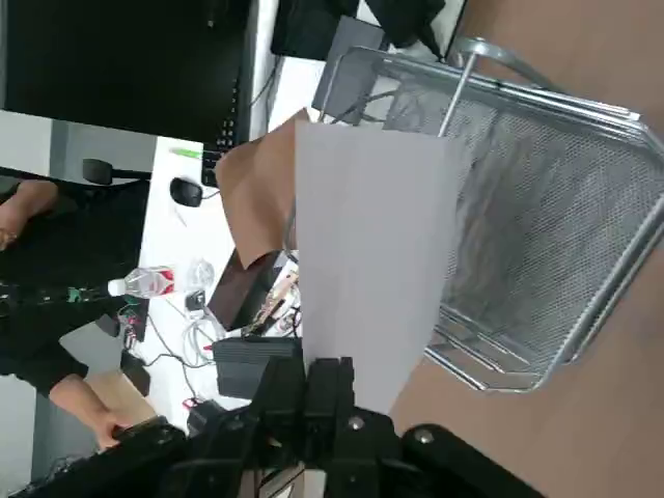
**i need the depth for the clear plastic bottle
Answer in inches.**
about 32.4 inches

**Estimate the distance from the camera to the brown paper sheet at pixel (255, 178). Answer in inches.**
about 31.1 inches

